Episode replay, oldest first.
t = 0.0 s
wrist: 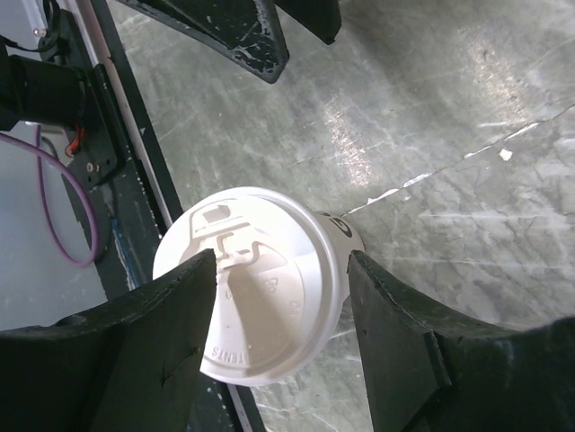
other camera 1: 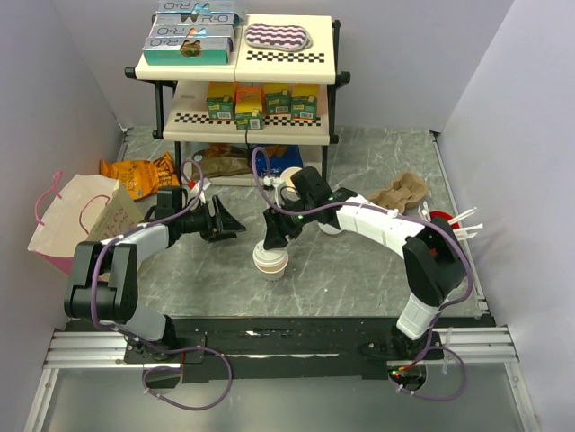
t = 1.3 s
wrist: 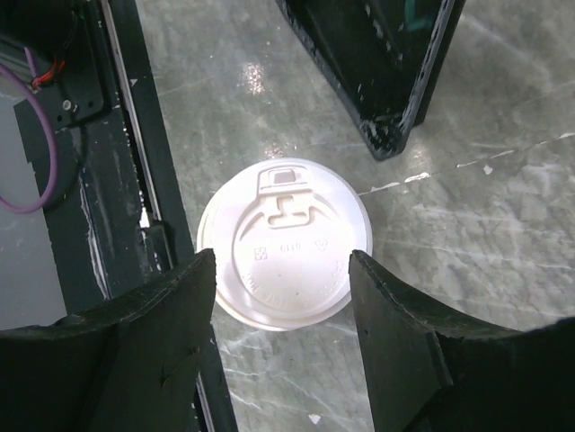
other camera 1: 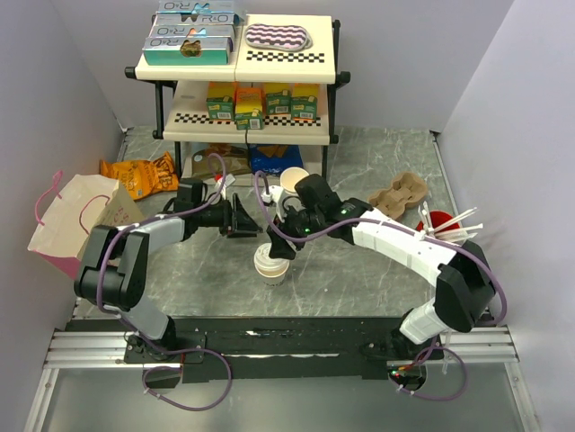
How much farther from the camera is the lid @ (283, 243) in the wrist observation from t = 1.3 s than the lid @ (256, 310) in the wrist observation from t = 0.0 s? 2.9 centimeters.
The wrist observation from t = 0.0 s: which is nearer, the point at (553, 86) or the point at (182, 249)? The point at (182, 249).
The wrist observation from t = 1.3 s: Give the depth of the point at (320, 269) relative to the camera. Approx. 17.4 centimeters.
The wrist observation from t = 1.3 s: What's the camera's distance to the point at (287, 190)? Approx. 17.9 centimeters.
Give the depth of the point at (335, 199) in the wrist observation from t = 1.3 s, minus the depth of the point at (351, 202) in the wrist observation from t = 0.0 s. -7.4 centimeters.
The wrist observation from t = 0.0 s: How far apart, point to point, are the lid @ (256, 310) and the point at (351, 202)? Approx. 12.8 centimeters.
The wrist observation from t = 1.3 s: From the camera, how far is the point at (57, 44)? Approx. 33.9 centimeters.
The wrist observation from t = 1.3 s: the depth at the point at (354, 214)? Approx. 17.8 centimeters.
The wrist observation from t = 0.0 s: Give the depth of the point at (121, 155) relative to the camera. Approx. 37.1 centimeters.
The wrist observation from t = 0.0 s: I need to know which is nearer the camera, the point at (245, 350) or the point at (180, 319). The point at (180, 319).
